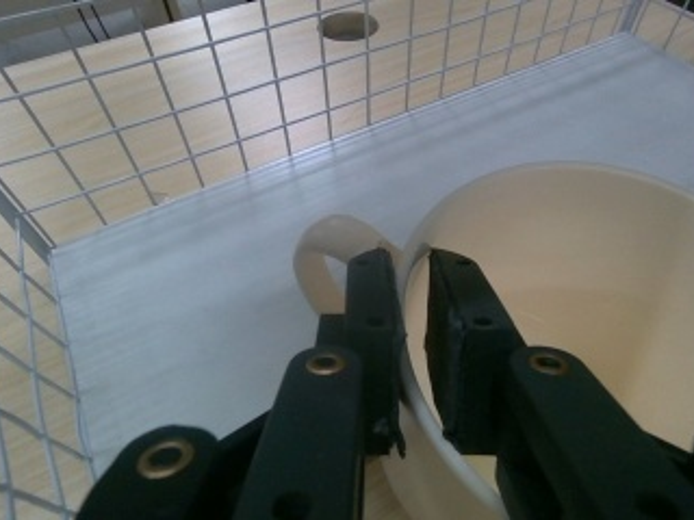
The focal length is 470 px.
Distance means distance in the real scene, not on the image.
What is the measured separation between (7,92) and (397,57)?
0.28 m

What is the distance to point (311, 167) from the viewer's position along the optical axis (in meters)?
0.26

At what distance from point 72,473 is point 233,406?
65mm

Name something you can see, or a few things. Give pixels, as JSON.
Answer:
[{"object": "handle", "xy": [328, 248]}]

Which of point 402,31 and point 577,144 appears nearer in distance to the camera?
point 577,144

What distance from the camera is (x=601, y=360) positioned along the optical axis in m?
0.17

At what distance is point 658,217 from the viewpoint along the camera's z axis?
0.15 meters

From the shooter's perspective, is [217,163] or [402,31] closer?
[217,163]

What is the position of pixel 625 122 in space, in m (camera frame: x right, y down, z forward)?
(0.163, -0.081, 0.269)

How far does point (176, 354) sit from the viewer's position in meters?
0.19

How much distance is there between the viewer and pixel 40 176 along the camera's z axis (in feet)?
0.93

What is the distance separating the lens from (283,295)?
20.6cm

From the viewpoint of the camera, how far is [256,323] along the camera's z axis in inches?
7.79

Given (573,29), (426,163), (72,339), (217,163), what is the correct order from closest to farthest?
(72,339) → (426,163) → (217,163) → (573,29)

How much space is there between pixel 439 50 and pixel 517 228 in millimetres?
231

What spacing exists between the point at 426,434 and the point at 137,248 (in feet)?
0.62

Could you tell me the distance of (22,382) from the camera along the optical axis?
20.3cm

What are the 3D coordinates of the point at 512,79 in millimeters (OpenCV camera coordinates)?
(108, -117, 301)
